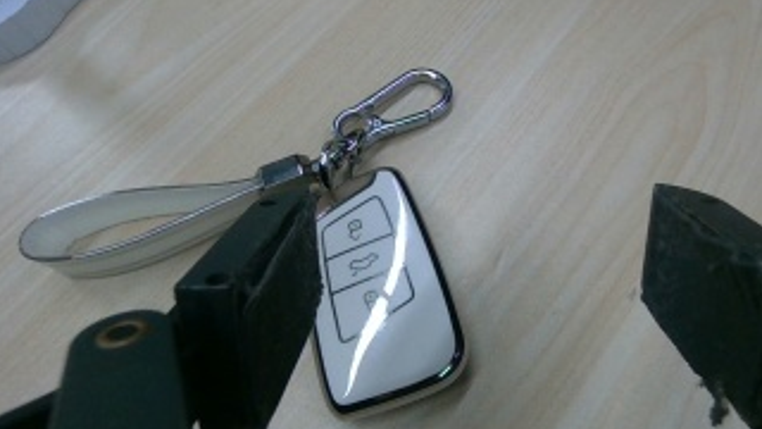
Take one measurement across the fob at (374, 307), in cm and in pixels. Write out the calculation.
True size ≈ 6.4 cm
Edge pixels: (336, 191), (406, 401)
Size in the image = √((406 - 336)² + (401 - 191)²) = 221 px
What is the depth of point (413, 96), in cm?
19.0
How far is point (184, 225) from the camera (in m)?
0.160
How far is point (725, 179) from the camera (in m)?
0.167
